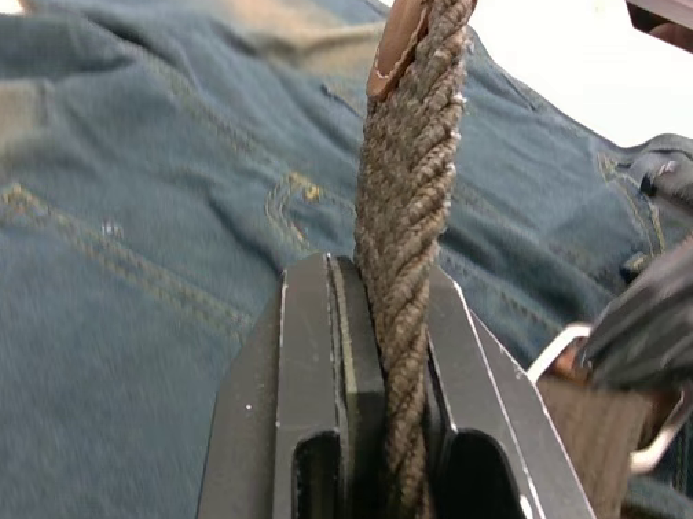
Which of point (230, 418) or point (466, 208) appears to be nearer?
point (230, 418)

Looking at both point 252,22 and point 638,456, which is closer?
point 638,456

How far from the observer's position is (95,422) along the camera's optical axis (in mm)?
151

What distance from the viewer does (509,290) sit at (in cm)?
23.3

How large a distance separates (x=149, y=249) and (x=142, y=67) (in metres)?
0.11

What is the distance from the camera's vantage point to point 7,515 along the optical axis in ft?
0.42

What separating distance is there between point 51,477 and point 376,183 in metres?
0.12

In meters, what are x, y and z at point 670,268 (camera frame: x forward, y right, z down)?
(0.176, 0.102, 0.003)

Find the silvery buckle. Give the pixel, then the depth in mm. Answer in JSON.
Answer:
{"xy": [651, 457], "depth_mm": 163}

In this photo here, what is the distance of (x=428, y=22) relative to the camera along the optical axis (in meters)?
0.07

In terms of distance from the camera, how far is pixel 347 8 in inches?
18.27

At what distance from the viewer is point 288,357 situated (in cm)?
6.4

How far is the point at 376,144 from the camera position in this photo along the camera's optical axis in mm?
83

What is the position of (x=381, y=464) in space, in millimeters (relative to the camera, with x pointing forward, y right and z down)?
(62, 4, 24)

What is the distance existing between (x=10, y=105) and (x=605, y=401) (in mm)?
252

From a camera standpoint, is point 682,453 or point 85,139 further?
point 85,139

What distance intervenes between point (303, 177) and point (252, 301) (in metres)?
0.08

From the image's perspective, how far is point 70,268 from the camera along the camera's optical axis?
18.7 cm
